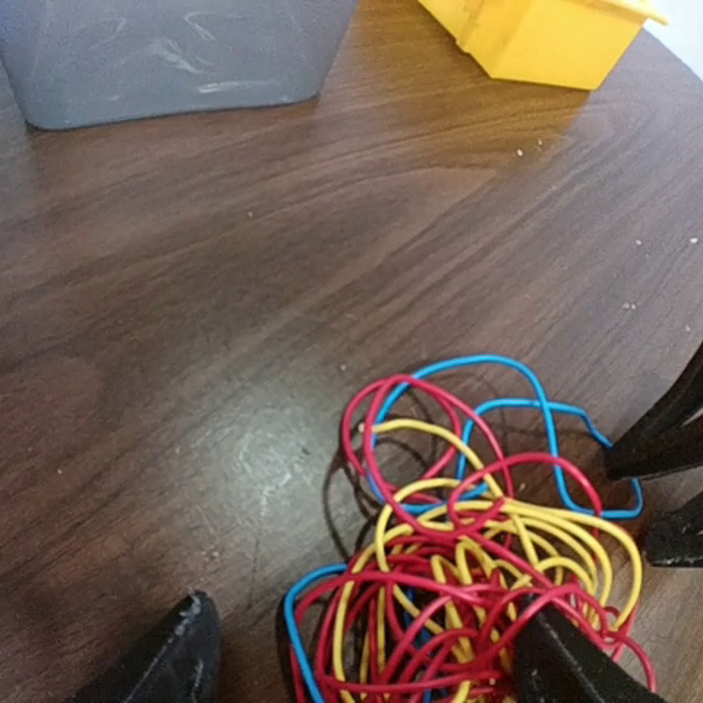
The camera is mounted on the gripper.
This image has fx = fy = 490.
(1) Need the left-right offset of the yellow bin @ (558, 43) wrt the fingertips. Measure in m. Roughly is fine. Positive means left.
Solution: -0.11
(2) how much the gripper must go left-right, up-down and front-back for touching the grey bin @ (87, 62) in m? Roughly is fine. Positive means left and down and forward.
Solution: (0.09, -0.13, 0.09)
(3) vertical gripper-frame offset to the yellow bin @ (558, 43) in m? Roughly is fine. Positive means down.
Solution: -0.16
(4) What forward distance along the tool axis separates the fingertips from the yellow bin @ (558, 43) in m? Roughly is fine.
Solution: 0.22
